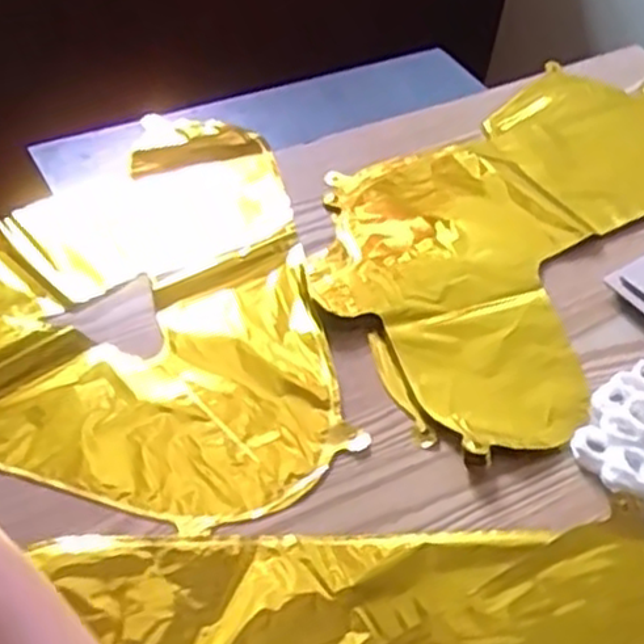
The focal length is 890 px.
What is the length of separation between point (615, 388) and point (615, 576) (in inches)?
4.96

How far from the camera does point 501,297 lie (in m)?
0.601

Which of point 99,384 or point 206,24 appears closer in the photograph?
point 99,384

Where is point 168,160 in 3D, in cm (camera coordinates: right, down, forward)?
(-11.9, -12.6, 68.7)

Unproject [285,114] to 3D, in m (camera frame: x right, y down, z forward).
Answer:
(-0.033, -0.185, 0.785)

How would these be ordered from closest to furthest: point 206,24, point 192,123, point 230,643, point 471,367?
point 230,643, point 471,367, point 192,123, point 206,24

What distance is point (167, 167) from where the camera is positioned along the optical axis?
686 mm

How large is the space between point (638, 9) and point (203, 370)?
814 mm

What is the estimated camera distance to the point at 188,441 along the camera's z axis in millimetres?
503

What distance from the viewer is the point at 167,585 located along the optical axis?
17.47 inches

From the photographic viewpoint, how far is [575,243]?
643 mm

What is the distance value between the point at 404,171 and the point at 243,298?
195 mm

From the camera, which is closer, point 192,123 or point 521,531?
point 521,531

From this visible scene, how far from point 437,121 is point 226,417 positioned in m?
0.350

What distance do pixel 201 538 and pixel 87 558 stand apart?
0.188 feet

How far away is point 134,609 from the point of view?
17.23 inches

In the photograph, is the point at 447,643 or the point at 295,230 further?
the point at 295,230

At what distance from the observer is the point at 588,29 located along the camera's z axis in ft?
3.642

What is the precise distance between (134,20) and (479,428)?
653mm

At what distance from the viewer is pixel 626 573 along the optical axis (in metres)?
0.469

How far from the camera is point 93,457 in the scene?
48.9 centimetres

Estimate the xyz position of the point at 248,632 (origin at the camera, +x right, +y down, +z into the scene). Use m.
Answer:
(-0.035, 0.150, 0.434)

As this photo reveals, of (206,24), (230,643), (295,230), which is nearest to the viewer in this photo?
(230,643)
